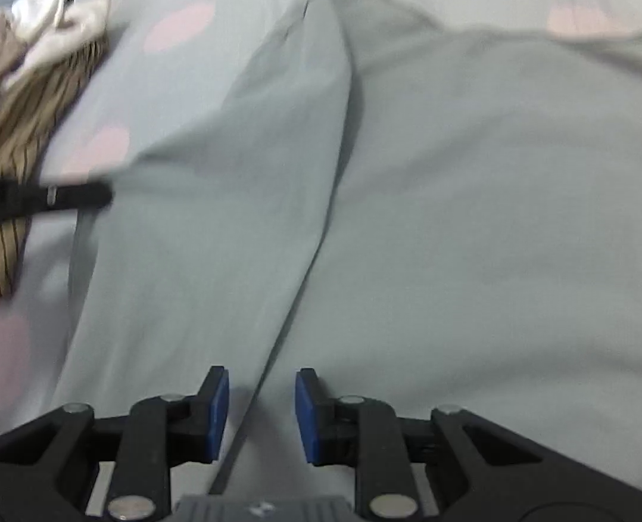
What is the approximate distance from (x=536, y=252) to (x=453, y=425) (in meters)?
0.10

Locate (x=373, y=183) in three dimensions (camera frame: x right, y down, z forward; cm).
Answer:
(2.2, -3.2, 18.1)

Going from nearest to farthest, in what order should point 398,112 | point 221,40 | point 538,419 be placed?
1. point 538,419
2. point 398,112
3. point 221,40

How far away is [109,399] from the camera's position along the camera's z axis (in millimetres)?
173

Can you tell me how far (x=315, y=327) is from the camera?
0.563ft

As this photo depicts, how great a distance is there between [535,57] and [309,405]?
0.21 m

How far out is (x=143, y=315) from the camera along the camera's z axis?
0.19m

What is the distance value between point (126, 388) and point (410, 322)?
0.12m

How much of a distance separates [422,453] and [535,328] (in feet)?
0.27

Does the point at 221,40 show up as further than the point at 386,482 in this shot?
Yes

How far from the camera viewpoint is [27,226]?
0.26 meters

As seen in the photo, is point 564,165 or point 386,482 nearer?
point 386,482

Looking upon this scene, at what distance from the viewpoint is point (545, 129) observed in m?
0.18

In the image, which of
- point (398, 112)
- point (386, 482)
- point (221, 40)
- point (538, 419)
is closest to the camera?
point (386, 482)

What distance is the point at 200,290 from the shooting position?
18.4cm

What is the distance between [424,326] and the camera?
160 mm

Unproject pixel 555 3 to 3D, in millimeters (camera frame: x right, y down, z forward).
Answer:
(151, -158, 216)

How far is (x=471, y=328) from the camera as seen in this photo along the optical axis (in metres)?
0.15

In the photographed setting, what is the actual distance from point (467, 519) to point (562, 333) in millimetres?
111

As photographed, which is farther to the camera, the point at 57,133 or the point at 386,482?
the point at 57,133

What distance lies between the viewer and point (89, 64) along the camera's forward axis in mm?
311

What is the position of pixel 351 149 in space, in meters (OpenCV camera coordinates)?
(0.013, -0.048, 0.188)

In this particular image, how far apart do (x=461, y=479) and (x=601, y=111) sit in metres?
0.19
